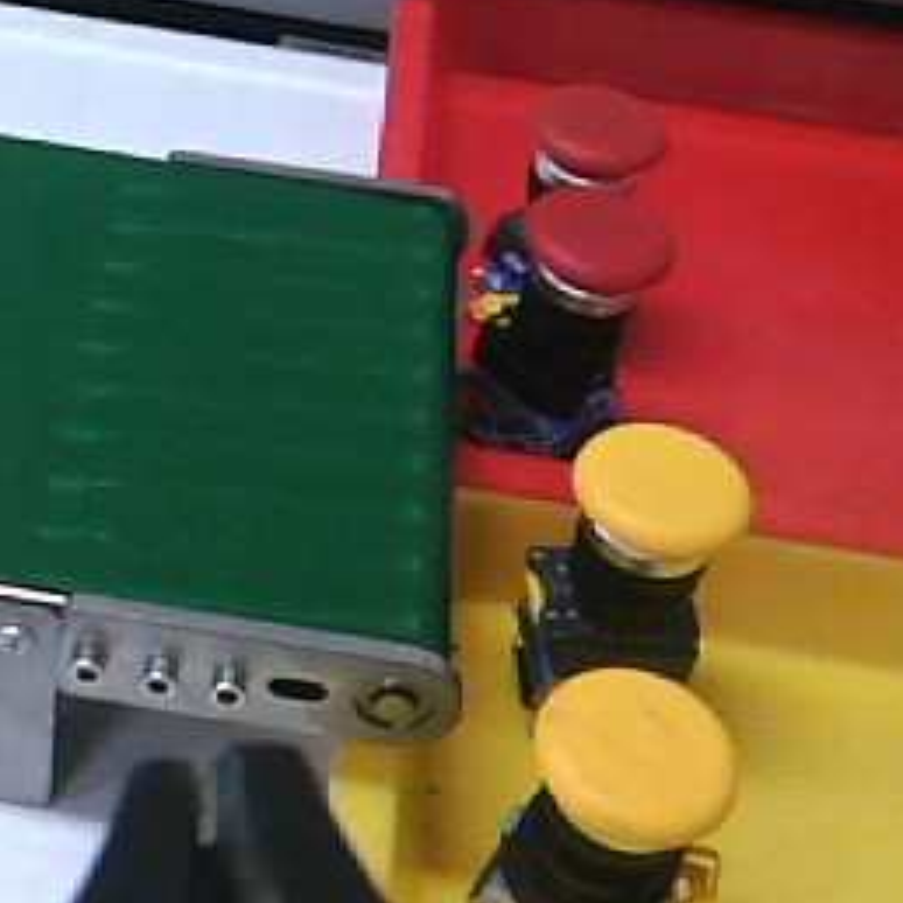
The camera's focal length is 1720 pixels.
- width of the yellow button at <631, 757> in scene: 3.6 cm.
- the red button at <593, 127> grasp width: 3.5 cm.
